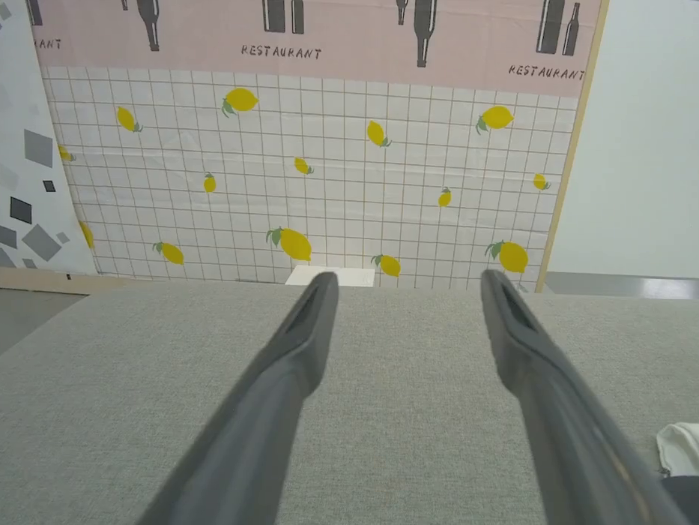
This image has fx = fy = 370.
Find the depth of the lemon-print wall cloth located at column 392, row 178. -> 93.7 cm
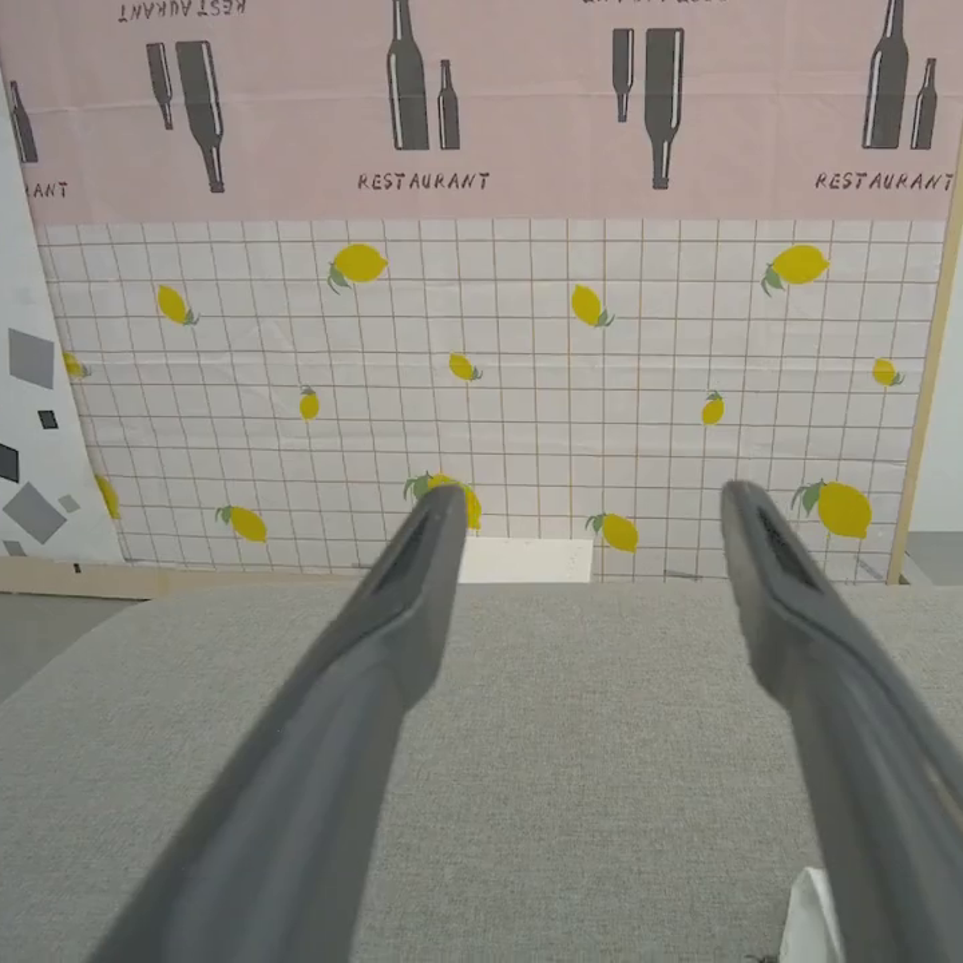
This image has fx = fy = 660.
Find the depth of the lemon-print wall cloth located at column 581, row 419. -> 98.0 cm
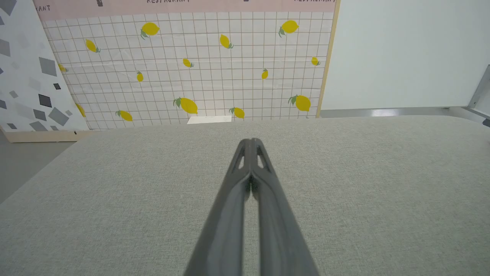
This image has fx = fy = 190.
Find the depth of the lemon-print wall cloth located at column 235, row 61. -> 88.4 cm
